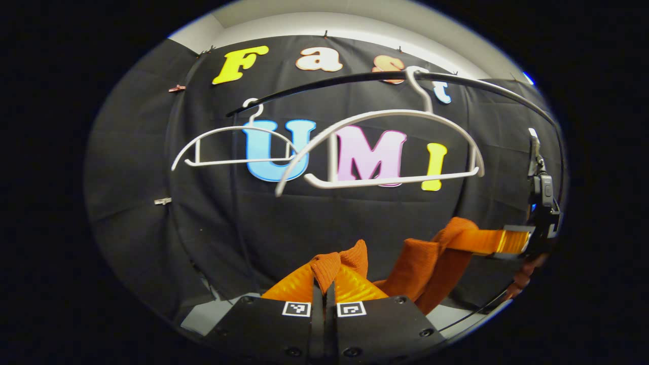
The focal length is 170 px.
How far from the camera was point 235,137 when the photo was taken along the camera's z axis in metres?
0.438

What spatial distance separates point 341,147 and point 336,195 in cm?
23.9

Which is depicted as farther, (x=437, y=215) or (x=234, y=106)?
(x=437, y=215)

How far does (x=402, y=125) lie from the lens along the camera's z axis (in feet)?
2.244

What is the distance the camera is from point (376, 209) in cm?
73.0

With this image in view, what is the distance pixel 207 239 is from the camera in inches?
29.08

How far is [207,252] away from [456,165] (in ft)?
5.563

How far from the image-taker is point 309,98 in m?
0.645

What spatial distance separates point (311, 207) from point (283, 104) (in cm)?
54.8

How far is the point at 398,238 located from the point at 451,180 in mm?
520

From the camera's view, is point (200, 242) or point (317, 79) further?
point (200, 242)

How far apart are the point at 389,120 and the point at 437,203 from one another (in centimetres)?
60.0

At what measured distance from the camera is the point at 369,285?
89 millimetres

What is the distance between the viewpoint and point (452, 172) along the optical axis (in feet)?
2.487

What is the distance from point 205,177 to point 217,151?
0.547 feet

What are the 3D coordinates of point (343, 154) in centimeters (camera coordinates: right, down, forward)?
(8.3, -15.4, 68.7)

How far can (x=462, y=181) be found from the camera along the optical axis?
2.563ft

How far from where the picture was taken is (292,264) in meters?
0.766

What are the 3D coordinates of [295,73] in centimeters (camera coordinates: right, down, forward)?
(-14.2, -62.2, 60.6)

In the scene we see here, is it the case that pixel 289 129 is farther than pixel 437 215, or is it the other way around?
pixel 437 215

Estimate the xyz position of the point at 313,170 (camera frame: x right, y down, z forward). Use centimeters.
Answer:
(-4.9, -7.6, 69.4)
